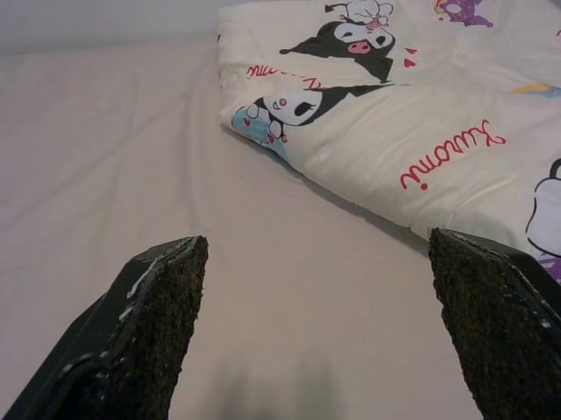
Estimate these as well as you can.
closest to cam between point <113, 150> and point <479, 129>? point <479, 129>
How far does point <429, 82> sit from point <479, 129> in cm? 20.7 cm
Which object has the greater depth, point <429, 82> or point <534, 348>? point <429, 82>
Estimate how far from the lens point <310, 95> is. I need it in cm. 47.3 cm
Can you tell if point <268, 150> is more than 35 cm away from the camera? yes
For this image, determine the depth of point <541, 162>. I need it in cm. 37.8 cm
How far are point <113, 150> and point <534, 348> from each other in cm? 66.0 cm
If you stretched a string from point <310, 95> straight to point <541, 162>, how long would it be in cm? 27.3 cm
